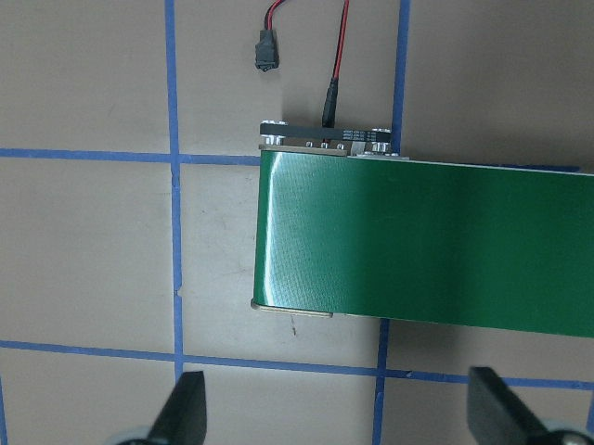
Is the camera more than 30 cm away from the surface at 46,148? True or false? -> true
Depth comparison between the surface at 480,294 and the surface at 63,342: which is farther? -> the surface at 63,342
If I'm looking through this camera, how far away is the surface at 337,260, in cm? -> 40.5 cm
